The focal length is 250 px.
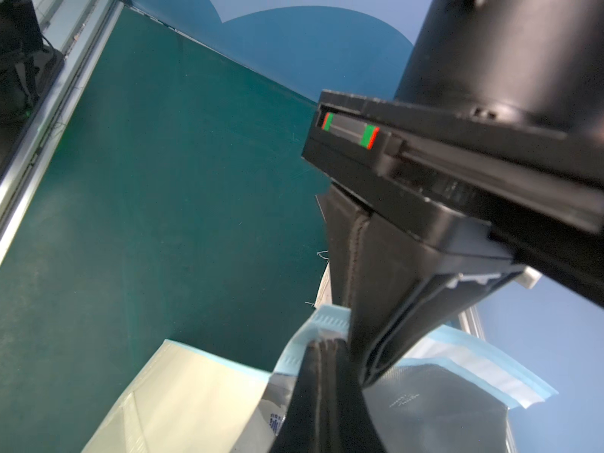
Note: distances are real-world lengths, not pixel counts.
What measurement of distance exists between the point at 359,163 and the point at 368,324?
0.050 meters

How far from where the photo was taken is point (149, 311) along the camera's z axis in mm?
313

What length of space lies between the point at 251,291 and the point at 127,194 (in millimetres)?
203

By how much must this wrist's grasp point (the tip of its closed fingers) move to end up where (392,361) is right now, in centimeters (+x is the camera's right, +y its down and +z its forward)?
(3.0, 0.4, 0.4)

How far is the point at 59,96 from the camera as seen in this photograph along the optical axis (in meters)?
0.337

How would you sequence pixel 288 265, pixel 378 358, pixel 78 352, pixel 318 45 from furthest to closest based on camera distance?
pixel 318 45 → pixel 288 265 → pixel 78 352 → pixel 378 358

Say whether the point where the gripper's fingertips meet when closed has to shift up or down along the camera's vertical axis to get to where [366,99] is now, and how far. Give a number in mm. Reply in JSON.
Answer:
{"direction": "up", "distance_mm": 85}

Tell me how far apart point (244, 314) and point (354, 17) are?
22.09 inches

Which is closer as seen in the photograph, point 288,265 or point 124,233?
point 124,233

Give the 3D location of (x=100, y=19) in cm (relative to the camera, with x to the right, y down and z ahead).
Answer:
(-31.3, -30.2, 39.7)

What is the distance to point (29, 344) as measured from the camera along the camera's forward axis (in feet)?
0.850

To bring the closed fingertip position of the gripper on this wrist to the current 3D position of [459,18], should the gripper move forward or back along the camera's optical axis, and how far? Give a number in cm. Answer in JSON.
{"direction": "back", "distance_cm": 3.3}

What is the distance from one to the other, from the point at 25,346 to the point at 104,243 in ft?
0.343

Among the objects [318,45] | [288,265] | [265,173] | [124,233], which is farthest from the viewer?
[318,45]

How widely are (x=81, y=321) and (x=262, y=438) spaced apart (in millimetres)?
219

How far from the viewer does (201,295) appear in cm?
34.7

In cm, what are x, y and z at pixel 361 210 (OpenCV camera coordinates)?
(2.1, -0.5, 8.7)

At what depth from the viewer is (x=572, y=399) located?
16.22 inches

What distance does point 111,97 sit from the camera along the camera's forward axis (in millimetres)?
371

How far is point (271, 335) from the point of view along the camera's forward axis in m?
0.378

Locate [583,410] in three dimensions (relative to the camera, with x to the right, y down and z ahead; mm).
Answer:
(452, 275, 400)

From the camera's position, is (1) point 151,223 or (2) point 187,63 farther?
(2) point 187,63

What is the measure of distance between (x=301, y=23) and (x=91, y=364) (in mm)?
607

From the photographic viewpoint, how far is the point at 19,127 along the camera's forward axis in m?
0.305

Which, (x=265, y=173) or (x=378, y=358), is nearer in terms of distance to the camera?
(x=378, y=358)

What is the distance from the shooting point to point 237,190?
42.6 centimetres

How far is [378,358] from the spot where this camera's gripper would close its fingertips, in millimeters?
24
